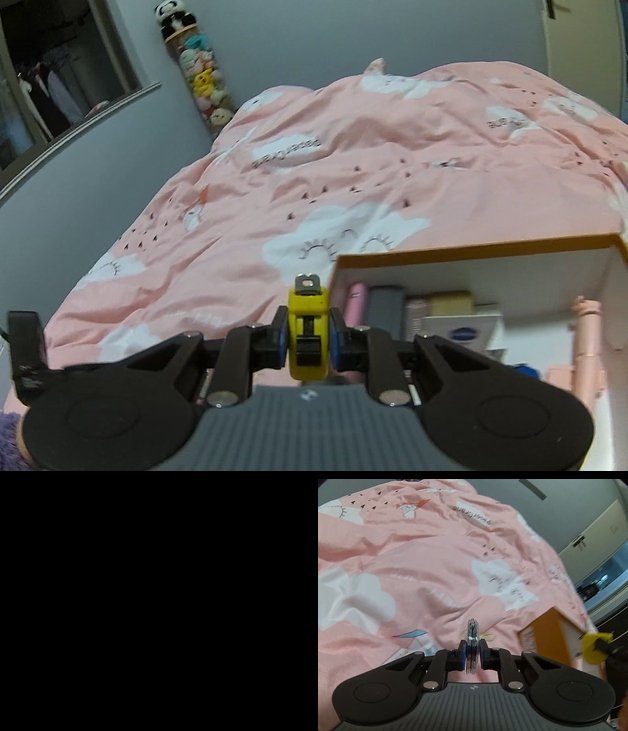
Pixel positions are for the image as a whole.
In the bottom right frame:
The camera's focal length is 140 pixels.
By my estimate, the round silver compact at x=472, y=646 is 5.1 inches from the camera.
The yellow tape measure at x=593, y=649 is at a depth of 6.1 inches.
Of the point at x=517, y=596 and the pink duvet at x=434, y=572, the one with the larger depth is the point at x=517, y=596.
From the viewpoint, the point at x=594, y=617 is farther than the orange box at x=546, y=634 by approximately 53.5 inches.
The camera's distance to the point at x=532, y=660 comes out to 3.2 inches.
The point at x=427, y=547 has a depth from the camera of 11.2 inches.
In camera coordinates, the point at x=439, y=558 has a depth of 11.3 inches.
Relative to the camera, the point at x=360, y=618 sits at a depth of 5.5 inches.
